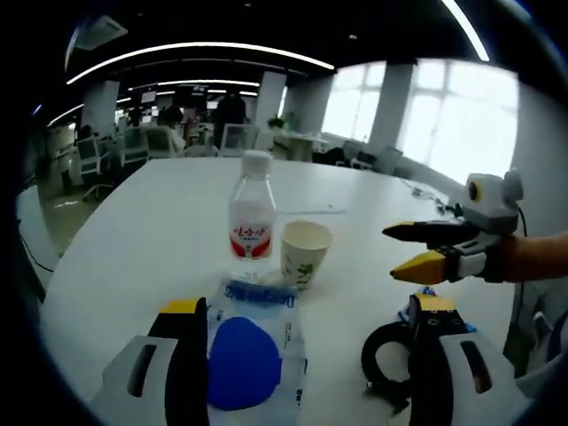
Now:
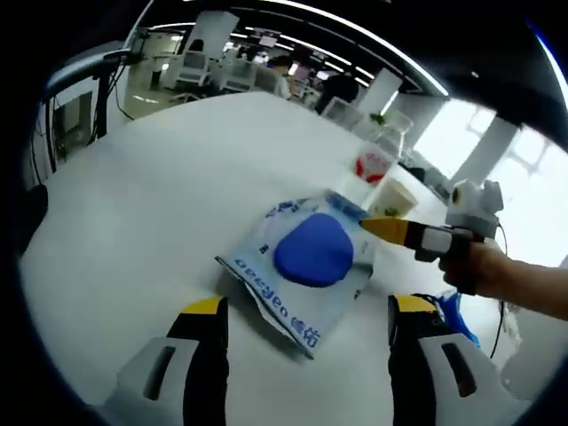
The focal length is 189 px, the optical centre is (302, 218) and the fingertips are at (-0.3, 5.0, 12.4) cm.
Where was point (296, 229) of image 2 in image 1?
[212, 352]
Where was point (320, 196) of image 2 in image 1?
[218, 293]
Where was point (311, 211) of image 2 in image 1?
[218, 321]
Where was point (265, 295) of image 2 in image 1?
out of view
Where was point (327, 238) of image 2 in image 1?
[246, 344]
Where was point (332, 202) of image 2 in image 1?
[234, 295]
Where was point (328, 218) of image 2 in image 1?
[238, 320]
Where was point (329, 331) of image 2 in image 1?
out of view
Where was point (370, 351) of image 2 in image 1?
out of view
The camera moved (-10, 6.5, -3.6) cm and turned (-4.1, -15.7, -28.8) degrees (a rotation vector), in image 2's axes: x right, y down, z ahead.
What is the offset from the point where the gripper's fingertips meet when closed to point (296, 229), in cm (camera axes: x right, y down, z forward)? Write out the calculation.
In image 1: (212, 352)
Lens distortion: too large to triangulate
Depth by eye ≈ 20.3 cm
Right of the camera = (x − centre x) × depth / focal length = (296 − 302) × 20.3 / 189 = -0.6 cm
Down from the camera = (y − centre y) × depth / focal length = (229 − 218) × 20.3 / 189 = 1.2 cm
Offset = (right, down, depth) − fingertips = (-0.6, 1.2, 20.3) − (-0.3, 5.0, 12.4) = (-0.3, -3.8, 7.9) cm
Is that point where the fingertips would close? no
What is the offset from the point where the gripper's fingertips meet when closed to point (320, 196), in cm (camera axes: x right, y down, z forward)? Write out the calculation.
In image 1: (218, 293)
Lens distortion: too large to triangulate
Depth by eye ≈ 27.5 cm
Right of the camera = (x − centre x) × depth / focal length = (320 − 302) × 27.5 / 189 = 2.6 cm
Down from the camera = (y − centre y) × depth / focal length = (196 − 218) × 27.5 / 189 = -3.2 cm
Offset = (right, down, depth) − fingertips = (2.6, -3.2, 27.5) − (-0.3, 5.0, 12.4) = (2.9, -8.2, 15.1) cm
Is that point where the fingertips would close? no
